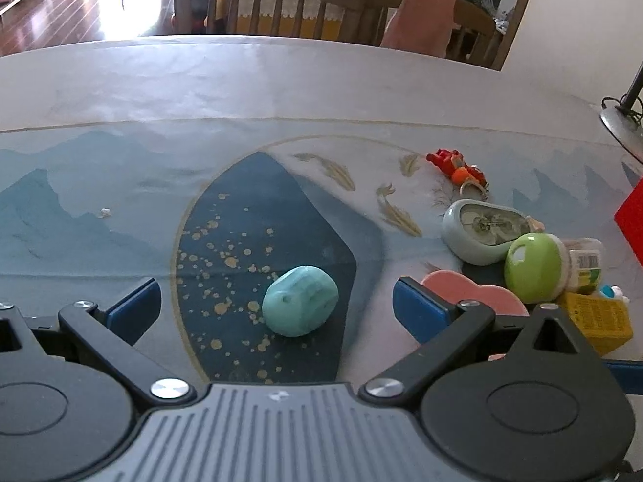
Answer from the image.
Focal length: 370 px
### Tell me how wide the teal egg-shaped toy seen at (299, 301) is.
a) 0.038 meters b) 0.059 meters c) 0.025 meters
a

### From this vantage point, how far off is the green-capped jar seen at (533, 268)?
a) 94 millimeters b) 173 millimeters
b

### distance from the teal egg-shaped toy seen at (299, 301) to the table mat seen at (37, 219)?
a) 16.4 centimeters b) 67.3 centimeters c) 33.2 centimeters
a

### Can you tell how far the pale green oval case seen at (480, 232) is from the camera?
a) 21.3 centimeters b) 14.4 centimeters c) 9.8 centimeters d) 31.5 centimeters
a

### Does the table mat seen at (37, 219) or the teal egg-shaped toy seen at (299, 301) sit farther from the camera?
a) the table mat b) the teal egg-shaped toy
a

